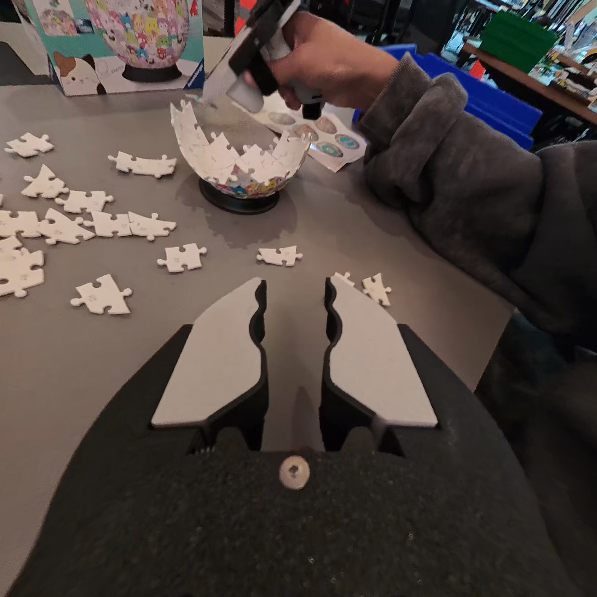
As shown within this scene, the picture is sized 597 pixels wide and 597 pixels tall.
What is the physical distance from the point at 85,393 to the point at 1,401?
40mm

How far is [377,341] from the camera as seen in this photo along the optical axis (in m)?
0.085

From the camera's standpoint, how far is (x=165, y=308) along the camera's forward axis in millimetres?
196

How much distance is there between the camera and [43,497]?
12.8 cm

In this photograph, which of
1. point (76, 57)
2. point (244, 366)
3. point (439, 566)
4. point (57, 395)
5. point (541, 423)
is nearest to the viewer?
point (439, 566)

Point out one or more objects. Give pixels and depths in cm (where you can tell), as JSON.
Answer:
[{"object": "grey table", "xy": [339, 226], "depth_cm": 30.4}, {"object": "half-built shell", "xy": [239, 161]}]

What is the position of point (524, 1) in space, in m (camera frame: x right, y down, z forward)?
(3.581, -4.709, 3.966)

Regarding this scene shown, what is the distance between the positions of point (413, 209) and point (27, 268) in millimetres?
399

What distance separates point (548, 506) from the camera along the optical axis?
0.710 feet

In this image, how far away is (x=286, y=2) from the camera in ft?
0.818

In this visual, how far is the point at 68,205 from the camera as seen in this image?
0.221 metres

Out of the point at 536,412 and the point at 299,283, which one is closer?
the point at 299,283

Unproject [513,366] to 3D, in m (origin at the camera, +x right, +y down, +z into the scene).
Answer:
(0.266, 0.084, 0.310)

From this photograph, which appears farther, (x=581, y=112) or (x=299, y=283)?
(x=581, y=112)

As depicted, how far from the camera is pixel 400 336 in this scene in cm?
8.8

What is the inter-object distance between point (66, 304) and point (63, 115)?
0.258m

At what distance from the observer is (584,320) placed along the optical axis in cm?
27.8

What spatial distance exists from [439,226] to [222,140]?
0.282 meters
